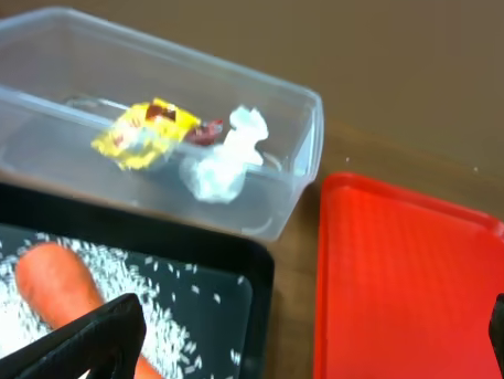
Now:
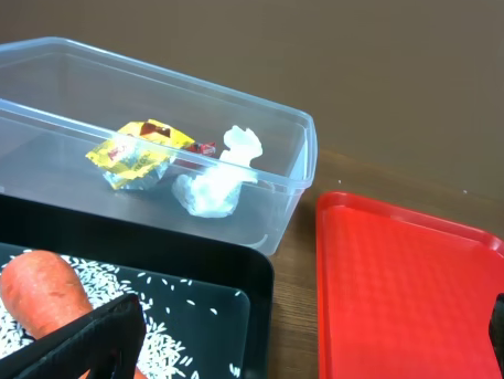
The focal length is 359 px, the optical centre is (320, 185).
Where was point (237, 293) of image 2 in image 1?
[240, 280]
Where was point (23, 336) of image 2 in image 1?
[40, 323]
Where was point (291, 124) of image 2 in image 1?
[299, 101]
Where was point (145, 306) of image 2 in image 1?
[151, 294]
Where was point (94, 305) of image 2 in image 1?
[103, 294]
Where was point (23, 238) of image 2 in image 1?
[34, 222]
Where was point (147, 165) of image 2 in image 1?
[152, 152]
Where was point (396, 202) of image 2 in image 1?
[403, 182]
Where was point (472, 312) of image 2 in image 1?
[469, 301]
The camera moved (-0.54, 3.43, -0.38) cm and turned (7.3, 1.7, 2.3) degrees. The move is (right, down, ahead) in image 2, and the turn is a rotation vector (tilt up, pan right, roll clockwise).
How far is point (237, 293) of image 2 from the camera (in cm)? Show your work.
Same point in image 1: (240, 280)
Lens distortion: small
Corrected for the turn = (240, 280) rotated by (-7.3, -1.7, -2.3) degrees = (230, 335)
Parallax in y = 335 - 293 = 42 px
Pixels from centre = 335 - 185 = 150 px
Depth = (focal length * move down - pixels from centre * move ahead) / parallax = (359 * 3.43 - 150 * (-0.38)) / 42 = (1231.37 - (-57)) / 42 = 1288.37 / 42 = 30.7 cm
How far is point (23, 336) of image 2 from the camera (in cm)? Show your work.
Same point in image 1: (40, 323)
Lens distortion: small
Corrected for the turn = (40, 323) rotated by (-7.3, -1.7, -2.3) degrees = (11, 396)
Parallax in y = 396 - 336 = 60 px
Pixels from centre = 396 - 185 = 211 px
Depth = (focal length * move down - pixels from centre * move ahead) / parallax = (359 * 3.43 - 211 * (-0.38)) / 60 = (1231.37 - (-80.18)) / 60 = 1311.55 / 60 = 21.9 cm
